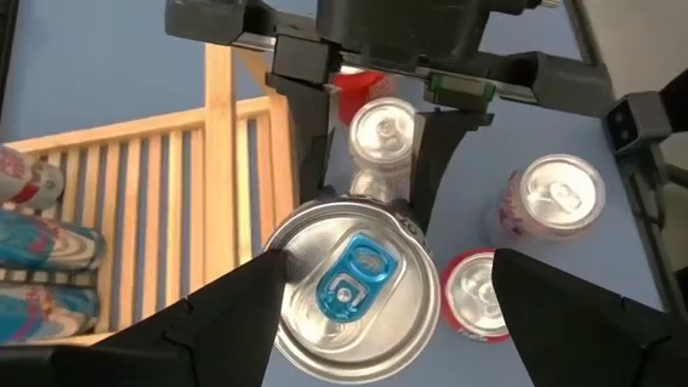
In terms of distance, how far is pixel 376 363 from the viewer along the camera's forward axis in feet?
0.417

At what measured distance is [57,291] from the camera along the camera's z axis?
1.201 ft

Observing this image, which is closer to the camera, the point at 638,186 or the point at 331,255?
the point at 331,255

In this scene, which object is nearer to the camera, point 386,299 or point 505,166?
point 386,299

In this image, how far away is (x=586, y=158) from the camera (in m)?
0.415

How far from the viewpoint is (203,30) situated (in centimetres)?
17.3

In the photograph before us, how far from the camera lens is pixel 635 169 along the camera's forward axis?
38.3cm

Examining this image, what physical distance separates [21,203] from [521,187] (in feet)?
1.602

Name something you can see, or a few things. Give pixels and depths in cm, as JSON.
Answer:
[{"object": "blue-tabbed can", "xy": [350, 289], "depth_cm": 12.6}]

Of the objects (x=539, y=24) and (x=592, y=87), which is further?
(x=539, y=24)

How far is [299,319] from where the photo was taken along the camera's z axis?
129mm

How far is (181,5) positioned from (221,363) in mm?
156

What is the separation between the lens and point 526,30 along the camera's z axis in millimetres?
459

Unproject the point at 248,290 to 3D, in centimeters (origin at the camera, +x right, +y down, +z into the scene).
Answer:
(-1.9, 2.0, 7.9)

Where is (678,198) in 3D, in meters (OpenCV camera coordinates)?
(0.984, 0.014, 1.125)

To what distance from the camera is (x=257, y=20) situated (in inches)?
6.91

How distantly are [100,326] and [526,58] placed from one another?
1.475ft

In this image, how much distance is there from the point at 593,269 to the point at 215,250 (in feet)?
1.159
